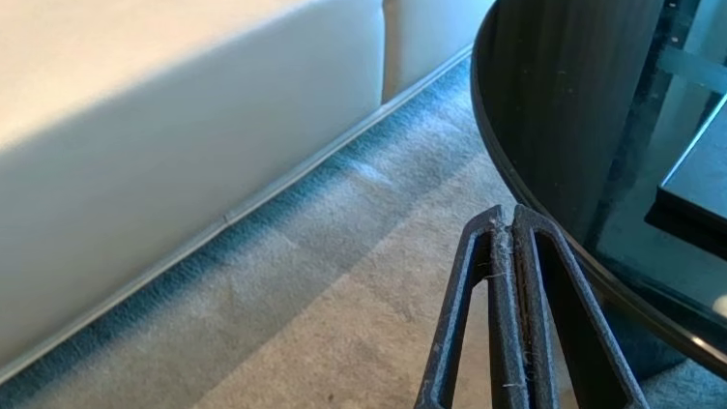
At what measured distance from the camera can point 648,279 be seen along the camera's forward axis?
472 millimetres

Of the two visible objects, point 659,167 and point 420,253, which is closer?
point 659,167

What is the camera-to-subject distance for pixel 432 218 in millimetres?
1173

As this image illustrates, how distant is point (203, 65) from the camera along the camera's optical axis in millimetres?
805

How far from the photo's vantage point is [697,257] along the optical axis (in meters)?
0.49

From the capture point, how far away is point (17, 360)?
819mm

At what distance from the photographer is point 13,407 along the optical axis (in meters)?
0.92

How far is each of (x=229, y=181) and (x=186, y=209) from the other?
0.07 metres

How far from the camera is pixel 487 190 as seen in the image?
122.4 cm

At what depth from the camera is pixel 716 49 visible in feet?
2.43

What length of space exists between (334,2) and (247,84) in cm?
18.0

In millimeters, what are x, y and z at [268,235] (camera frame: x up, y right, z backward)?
(-59, -165, -1164)

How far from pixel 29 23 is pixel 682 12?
2.645ft

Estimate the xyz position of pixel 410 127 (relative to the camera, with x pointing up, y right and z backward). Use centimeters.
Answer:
(16.3, 10.5, -138.2)

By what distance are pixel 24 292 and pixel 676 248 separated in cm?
69.8

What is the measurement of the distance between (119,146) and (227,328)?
353 mm

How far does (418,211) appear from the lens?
1.19 meters

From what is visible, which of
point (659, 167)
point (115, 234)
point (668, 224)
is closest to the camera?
point (668, 224)

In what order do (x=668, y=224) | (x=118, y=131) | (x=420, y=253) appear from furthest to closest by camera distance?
(x=420, y=253)
(x=118, y=131)
(x=668, y=224)

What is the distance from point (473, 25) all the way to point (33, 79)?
0.85 metres

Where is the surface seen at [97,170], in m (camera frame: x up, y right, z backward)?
(0.035, -0.292, -0.761)

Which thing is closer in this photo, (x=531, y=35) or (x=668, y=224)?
(x=668, y=224)

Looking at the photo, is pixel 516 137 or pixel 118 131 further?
pixel 118 131
